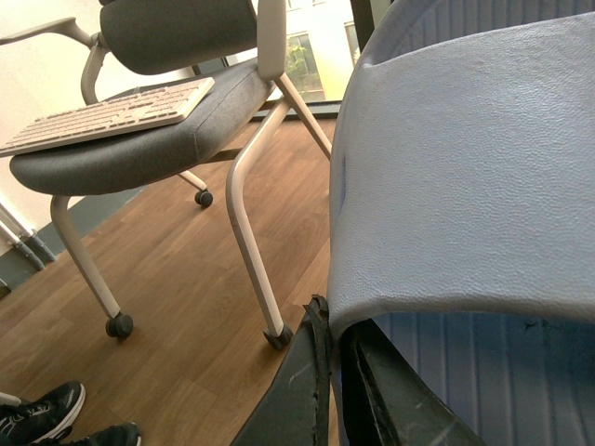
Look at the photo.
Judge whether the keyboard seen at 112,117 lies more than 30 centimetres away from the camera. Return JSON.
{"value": true}
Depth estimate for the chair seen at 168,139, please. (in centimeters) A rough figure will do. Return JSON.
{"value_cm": 54}
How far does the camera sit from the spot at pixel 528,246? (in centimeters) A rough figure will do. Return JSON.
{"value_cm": 6}
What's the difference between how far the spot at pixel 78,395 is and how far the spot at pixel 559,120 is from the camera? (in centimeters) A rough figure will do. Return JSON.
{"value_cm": 75}
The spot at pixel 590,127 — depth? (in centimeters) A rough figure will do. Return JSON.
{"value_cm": 7}
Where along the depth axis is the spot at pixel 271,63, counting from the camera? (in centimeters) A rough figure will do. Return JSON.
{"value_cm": 66}
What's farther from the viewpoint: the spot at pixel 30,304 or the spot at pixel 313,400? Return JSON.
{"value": "spot at pixel 30,304"}
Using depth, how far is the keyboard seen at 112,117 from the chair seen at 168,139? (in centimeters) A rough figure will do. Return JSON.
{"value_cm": 17}
